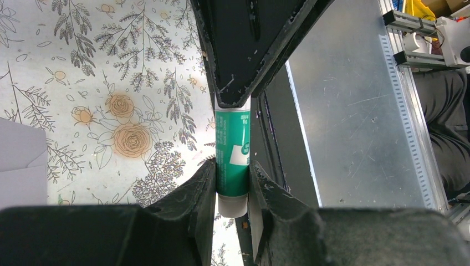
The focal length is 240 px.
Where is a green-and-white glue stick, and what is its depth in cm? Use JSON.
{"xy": [232, 117], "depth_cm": 12.2}
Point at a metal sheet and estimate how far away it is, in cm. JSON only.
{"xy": [353, 114], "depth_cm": 47.9}
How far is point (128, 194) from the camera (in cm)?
25.8
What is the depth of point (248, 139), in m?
0.13
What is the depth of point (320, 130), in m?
0.42
